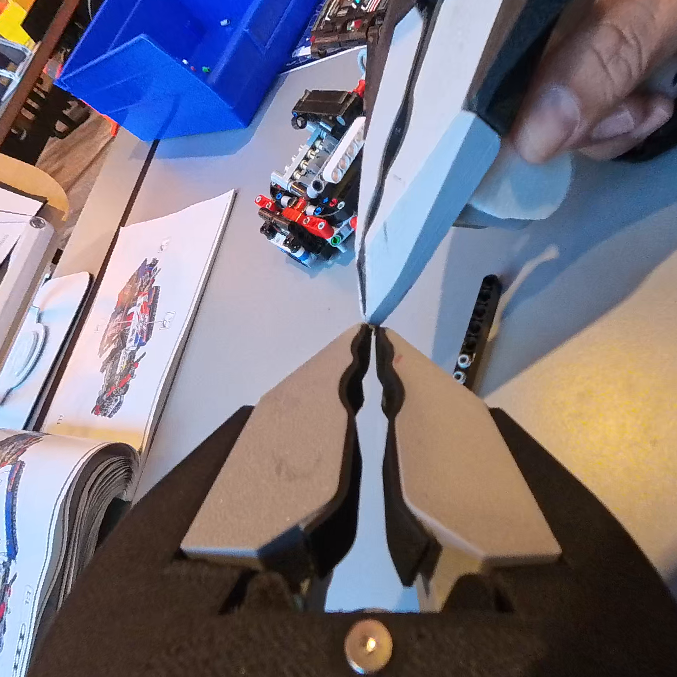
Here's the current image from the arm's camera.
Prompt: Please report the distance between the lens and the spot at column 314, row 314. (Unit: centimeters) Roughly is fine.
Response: Approx. 25 cm.

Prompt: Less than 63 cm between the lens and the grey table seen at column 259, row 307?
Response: Yes.

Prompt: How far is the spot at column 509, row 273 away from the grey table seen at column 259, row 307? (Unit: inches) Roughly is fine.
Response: Approx. 7 in.

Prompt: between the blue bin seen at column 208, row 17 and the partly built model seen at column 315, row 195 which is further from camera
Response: The blue bin.

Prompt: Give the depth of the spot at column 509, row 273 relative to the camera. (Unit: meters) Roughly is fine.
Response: Approx. 0.18 m.

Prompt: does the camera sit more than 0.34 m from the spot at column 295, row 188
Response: No.

